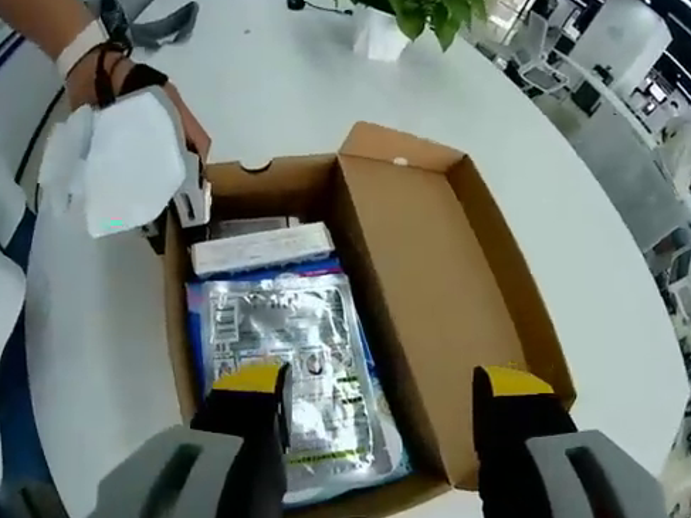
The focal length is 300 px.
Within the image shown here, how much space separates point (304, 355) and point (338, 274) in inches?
2.73

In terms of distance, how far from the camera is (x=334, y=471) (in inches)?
6.48

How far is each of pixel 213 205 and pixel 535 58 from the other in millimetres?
2452

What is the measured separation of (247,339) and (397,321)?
107mm

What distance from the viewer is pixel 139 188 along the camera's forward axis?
128 millimetres

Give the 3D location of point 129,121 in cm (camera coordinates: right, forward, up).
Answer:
(-11.4, 11.3, 6.7)

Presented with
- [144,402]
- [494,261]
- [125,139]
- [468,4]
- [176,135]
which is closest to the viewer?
[125,139]

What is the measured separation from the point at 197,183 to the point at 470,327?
246mm

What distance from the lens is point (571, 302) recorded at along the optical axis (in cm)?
35.8

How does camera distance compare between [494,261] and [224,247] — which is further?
[494,261]

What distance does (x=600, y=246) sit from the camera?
17.44 inches

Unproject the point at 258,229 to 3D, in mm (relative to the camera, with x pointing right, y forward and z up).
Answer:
(-82, 276, 27)

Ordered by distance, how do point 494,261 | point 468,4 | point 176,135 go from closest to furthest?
point 176,135 < point 494,261 < point 468,4

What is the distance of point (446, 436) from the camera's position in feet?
0.561

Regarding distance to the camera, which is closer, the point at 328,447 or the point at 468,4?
the point at 328,447

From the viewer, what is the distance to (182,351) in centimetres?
18.5

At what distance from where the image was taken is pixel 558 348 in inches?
8.90

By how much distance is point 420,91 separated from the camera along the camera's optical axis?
531 millimetres

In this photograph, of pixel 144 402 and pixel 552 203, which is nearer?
pixel 144 402

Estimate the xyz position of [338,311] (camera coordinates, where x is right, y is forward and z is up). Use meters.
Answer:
(-0.005, 0.223, -0.039)

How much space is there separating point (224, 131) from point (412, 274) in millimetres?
323

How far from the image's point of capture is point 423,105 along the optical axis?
1.650ft

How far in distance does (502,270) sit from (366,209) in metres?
0.159
